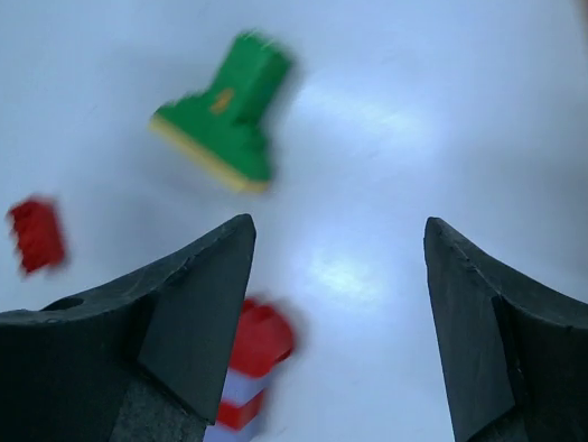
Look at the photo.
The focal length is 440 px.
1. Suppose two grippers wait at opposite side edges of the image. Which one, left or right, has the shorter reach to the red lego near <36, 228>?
left
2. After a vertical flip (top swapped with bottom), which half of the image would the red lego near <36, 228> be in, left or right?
left
